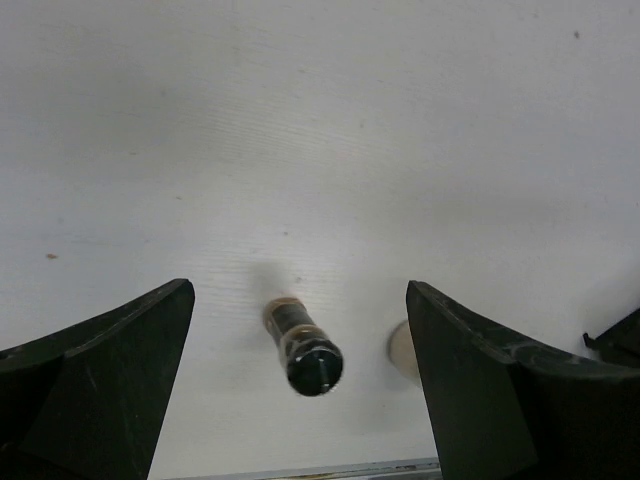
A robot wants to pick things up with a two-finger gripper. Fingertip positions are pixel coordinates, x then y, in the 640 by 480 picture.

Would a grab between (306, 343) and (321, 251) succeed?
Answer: No

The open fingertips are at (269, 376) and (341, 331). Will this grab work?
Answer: Yes

